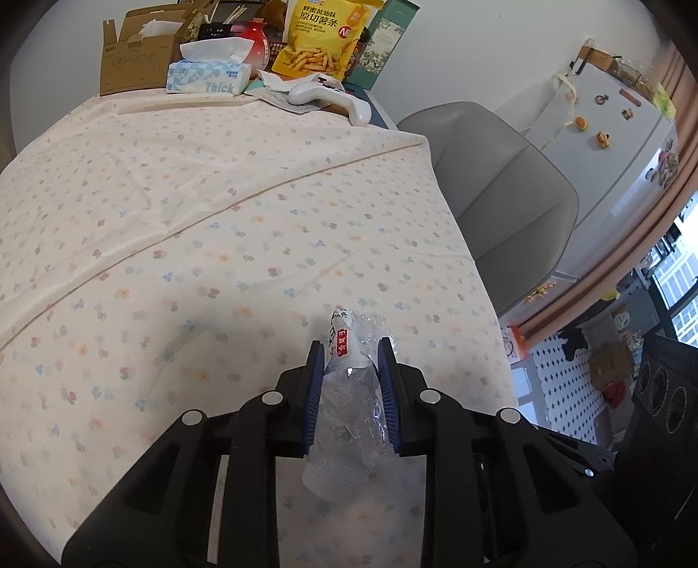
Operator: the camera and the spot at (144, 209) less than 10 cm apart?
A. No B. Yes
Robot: A
